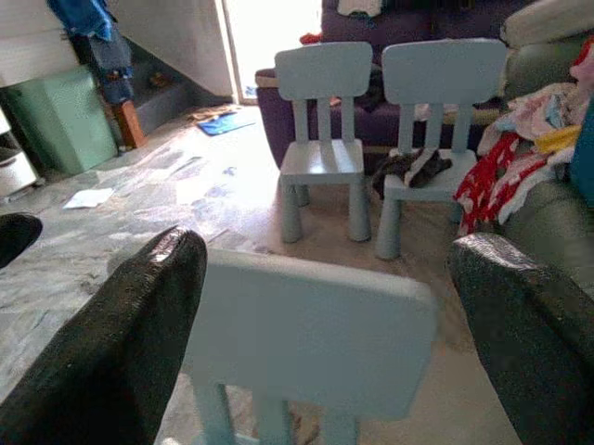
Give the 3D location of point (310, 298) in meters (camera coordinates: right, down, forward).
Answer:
(0.014, 0.077, 0.353)

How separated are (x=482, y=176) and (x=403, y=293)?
85.8cm

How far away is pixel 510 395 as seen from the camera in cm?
7.9

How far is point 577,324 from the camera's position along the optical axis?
0.204ft

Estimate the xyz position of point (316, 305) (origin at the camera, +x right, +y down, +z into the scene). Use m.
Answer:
(0.020, 0.083, 0.354)

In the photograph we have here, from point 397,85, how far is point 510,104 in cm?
33.5

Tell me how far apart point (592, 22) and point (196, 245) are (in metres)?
1.54

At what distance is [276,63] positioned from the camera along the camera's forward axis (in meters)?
1.35

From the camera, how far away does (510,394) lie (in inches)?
3.12

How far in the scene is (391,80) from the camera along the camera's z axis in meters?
1.21

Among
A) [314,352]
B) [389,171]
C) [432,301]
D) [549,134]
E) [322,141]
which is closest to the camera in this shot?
[432,301]

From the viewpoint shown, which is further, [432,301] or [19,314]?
[19,314]

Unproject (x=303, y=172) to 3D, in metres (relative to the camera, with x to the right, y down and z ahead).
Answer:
(0.029, -0.150, 1.263)

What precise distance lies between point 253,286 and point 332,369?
121 mm

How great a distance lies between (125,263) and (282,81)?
139.6cm

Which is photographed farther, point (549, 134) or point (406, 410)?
point (549, 134)

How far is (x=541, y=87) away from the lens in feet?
3.68

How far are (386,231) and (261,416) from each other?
84.1 cm

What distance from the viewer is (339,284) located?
1.114ft

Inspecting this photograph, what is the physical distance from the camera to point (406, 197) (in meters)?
1.14

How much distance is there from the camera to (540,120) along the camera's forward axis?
93.4 cm

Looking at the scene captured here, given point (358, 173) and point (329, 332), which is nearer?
point (329, 332)

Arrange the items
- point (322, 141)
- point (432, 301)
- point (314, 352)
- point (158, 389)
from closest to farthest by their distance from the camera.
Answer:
point (158, 389), point (432, 301), point (314, 352), point (322, 141)
